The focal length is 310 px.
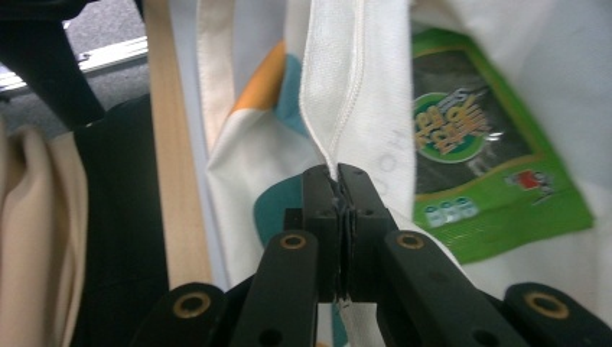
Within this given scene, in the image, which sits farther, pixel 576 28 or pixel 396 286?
pixel 576 28

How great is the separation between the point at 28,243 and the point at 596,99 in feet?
1.267

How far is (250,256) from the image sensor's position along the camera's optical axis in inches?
7.10

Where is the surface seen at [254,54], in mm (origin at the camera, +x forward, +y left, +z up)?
(240, 38, 92)

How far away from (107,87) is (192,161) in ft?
3.783

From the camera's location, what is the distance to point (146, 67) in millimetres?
1169

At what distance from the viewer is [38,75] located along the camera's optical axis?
37.7cm

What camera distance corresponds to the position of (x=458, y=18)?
0.646 ft

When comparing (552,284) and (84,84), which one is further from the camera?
(84,84)

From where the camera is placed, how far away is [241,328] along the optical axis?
0.160 ft

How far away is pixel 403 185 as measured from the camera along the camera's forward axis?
5.14 inches

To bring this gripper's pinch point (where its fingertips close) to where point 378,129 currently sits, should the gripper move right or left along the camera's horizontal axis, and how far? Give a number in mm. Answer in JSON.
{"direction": "right", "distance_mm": 22}

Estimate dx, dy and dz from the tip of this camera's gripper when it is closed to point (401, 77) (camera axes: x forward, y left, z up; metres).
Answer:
(0.030, -0.035, 0.052)

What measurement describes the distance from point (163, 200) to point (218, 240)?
0.070m

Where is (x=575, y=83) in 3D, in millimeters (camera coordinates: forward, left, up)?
(171, -149, 50)

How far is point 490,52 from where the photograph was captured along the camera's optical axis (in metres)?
0.202

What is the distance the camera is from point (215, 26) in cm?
24.1

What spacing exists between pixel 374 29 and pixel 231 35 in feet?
0.471

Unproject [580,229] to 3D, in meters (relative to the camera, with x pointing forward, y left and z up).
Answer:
(0.164, -0.146, -0.029)

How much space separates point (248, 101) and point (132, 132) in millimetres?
253

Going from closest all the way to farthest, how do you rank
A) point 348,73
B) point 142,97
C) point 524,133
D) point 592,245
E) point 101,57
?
point 348,73, point 592,245, point 524,133, point 142,97, point 101,57

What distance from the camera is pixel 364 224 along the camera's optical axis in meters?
0.079

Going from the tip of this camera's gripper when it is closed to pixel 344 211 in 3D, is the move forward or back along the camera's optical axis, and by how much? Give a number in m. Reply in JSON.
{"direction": "back", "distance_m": 0.027}

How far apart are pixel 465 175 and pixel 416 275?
0.137 metres

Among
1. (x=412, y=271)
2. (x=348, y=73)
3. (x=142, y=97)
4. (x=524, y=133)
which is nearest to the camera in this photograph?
(x=412, y=271)

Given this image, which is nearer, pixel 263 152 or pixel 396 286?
pixel 396 286

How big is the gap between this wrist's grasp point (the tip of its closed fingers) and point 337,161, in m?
0.016
